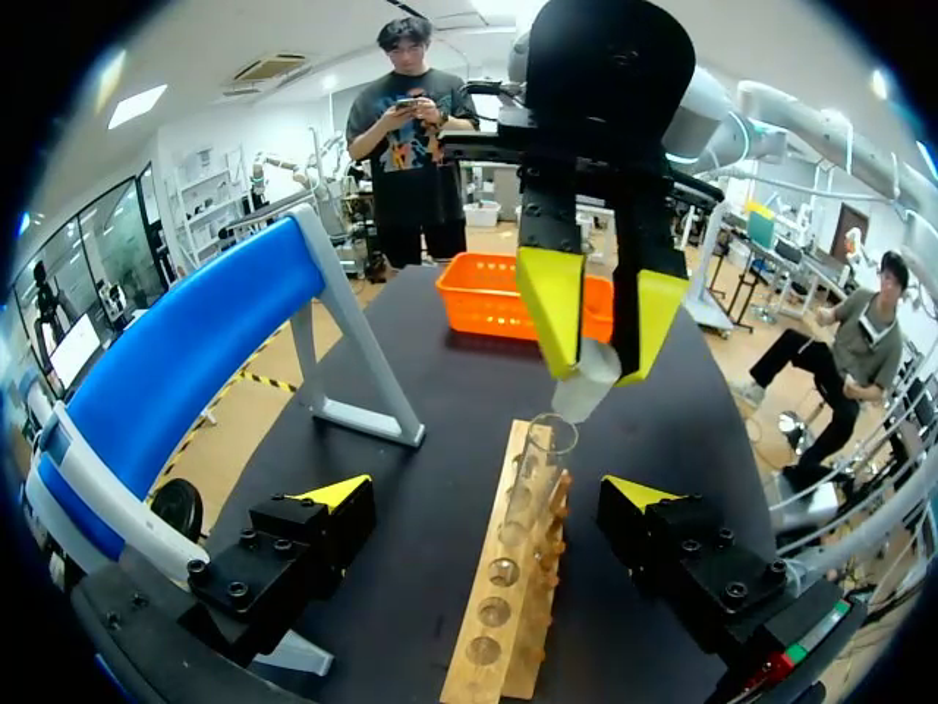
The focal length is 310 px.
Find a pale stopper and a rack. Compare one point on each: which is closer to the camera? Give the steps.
Pale stopper: pixel (584, 390), depth ≈ 9.5 cm
Rack: pixel (499, 631), depth ≈ 14.5 cm
Comparison: 9.5 < 14.5
Answer: pale stopper
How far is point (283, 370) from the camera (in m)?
1.58
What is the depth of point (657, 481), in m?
0.31
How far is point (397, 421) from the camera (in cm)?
33.4
